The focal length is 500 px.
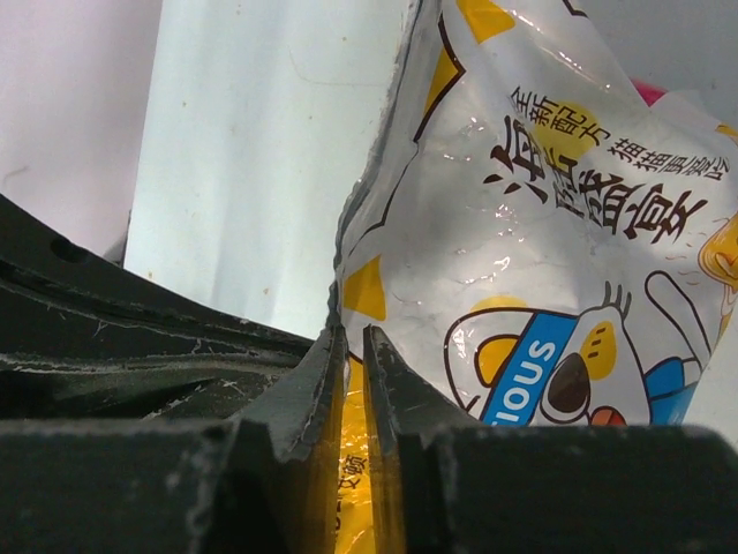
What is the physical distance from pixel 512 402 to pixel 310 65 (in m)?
0.403

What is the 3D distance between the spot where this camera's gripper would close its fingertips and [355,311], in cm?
1.4

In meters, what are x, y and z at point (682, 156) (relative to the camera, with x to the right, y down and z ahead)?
(0.111, -0.043, 0.178)

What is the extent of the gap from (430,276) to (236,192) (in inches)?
16.60

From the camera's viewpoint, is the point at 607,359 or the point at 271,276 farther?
the point at 271,276

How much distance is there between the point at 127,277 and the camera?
5.12 inches

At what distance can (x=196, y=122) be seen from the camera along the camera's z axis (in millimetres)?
574

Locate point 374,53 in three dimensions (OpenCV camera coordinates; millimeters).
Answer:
(4, -196, 435)

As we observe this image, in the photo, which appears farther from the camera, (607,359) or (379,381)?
(607,359)

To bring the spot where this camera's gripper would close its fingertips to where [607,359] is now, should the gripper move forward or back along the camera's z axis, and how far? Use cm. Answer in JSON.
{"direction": "forward", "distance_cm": 4.0}

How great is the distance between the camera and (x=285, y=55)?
1.616 feet

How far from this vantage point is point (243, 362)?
0.135 m

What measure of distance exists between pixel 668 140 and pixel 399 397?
147 mm

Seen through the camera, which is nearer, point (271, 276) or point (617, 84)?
point (617, 84)

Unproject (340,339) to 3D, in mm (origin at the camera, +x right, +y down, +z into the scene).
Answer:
(-7, 16, 129)

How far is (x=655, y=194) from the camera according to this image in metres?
0.185

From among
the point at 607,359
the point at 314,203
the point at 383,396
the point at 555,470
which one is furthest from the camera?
the point at 314,203

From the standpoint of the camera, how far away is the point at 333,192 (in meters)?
0.466

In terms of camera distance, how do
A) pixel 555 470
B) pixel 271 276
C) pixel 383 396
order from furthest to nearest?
pixel 271 276, pixel 383 396, pixel 555 470

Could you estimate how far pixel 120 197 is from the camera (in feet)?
2.330

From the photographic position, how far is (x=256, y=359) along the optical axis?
13.8cm

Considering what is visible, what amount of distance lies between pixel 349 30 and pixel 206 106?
206mm

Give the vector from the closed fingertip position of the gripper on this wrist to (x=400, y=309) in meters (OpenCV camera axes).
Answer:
(0.015, -0.007, 0.017)

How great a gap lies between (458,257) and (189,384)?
0.298ft

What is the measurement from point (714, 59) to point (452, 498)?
366 mm

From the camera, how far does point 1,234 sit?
11.2 cm

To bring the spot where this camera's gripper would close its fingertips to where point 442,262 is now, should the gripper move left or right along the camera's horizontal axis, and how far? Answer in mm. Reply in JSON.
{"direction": "right", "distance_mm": 29}
